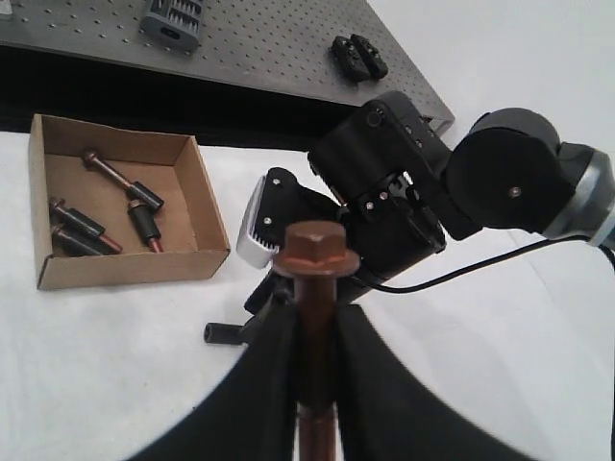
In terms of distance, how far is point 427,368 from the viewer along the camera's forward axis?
1.796ft

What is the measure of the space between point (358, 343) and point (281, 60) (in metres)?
0.663

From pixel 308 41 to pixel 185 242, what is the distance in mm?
469

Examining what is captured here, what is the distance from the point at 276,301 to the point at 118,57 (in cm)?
34.7

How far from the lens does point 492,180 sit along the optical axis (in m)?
0.268

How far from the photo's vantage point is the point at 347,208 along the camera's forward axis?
0.313m

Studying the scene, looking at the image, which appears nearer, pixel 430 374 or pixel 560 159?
pixel 560 159

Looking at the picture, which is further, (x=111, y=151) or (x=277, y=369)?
(x=111, y=151)

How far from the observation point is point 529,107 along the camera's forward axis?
2.695ft

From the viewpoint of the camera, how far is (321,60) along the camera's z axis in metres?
0.780

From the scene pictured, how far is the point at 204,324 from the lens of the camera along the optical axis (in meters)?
0.435

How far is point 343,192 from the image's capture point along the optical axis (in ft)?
1.000

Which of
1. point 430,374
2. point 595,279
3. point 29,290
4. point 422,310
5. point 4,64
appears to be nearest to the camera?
point 29,290

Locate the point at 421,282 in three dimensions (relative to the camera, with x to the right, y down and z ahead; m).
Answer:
(0.153, 0.098, 0.642)

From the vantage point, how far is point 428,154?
292 mm

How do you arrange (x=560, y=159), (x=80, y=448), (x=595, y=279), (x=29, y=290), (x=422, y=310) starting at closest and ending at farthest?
(x=560, y=159)
(x=80, y=448)
(x=29, y=290)
(x=422, y=310)
(x=595, y=279)

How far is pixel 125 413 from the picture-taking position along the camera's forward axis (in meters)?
0.356

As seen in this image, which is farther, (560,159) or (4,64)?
(4,64)

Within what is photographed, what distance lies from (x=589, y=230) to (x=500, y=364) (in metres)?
0.411

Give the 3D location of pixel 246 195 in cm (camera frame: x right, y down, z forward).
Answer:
(-7.5, -1.8, 57.2)

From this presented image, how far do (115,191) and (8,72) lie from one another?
0.507ft

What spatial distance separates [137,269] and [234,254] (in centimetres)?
12.1

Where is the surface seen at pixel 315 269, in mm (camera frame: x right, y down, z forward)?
(2, 13, 102)
